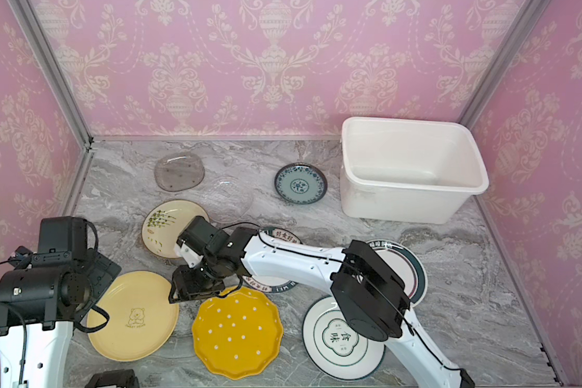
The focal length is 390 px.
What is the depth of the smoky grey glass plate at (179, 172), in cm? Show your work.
Edges: (154, 172), (204, 172)
True size ≈ 14.6 cm
Size in the image = 204 - 154 = 50 px
Depth = focal length · true size / size in the image = 390 · 14.6 / 50 = 113.9 cm
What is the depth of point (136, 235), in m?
1.013
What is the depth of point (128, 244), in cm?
100.0
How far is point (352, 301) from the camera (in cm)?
52.7
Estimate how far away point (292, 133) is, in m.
1.266
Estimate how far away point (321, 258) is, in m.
0.584
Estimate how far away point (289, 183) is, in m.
1.123
